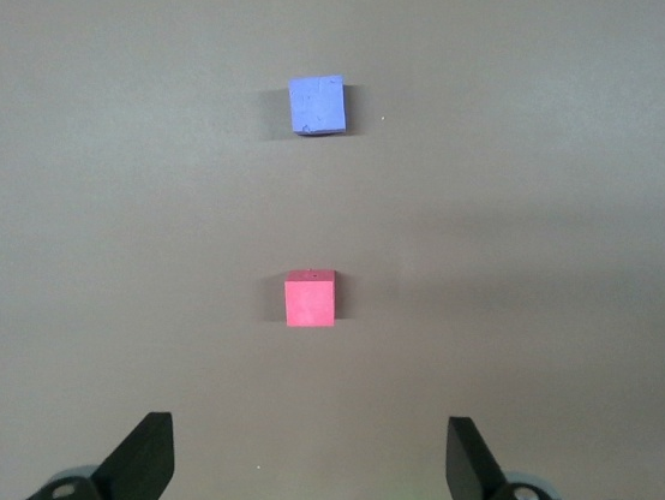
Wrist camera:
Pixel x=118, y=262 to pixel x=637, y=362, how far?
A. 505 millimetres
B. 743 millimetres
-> B.
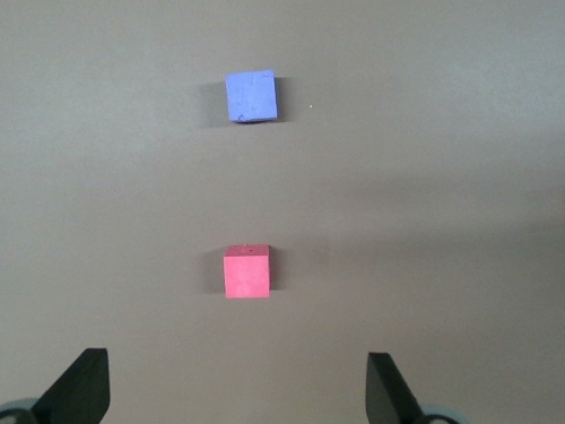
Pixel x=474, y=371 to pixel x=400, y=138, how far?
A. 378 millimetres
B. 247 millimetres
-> A.
